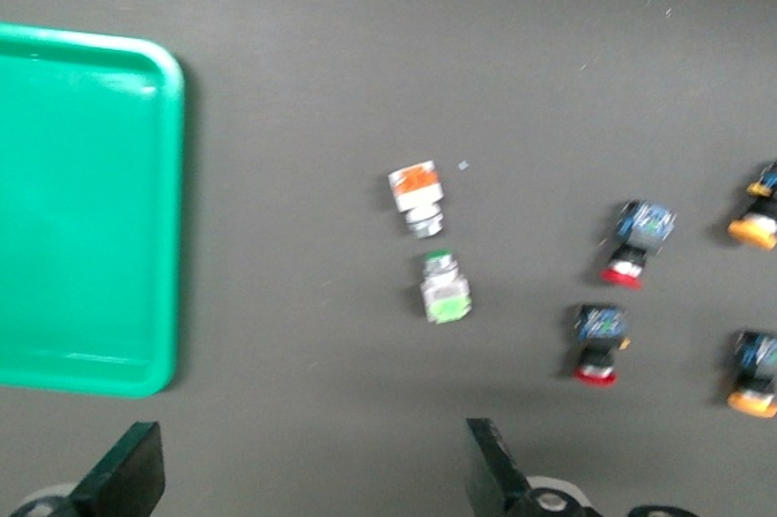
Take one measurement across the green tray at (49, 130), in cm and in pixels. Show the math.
Real span ≈ 33.4 cm
Edge pixels: (38, 386), (48, 29)
Apparent span = √((48 - 38)² + (386 - 29)²) = 357 px
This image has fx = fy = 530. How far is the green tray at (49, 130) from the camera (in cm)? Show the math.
Depth = focal length × real span / apparent span = 530 × 33.4 / 357 = 49.6 cm
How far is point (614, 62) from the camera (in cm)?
46.9
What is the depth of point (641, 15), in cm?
46.0
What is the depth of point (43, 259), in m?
0.512
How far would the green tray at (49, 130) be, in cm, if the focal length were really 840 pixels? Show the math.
Depth = focal length × real span / apparent span = 840 × 33.4 / 357 = 78.6 cm
